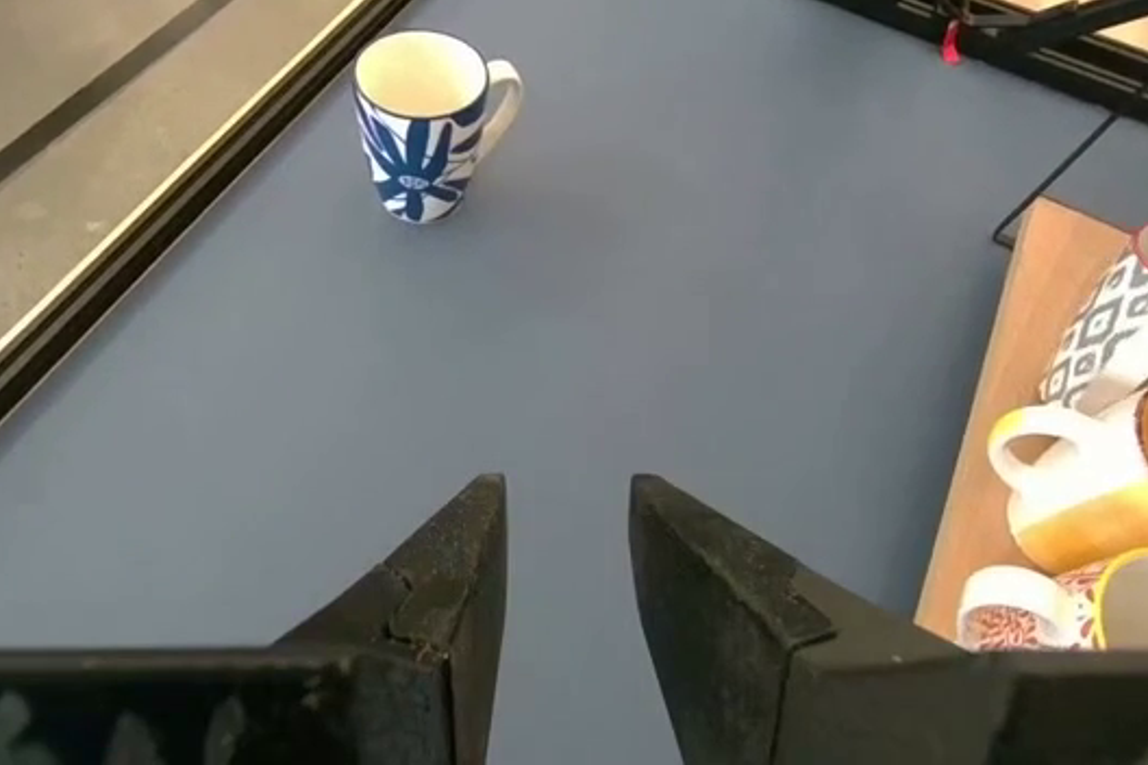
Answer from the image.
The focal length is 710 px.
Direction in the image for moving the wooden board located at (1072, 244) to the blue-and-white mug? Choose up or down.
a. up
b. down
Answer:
a.
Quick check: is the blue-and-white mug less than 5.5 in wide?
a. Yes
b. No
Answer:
a.
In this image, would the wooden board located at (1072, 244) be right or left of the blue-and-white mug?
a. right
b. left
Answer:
a.
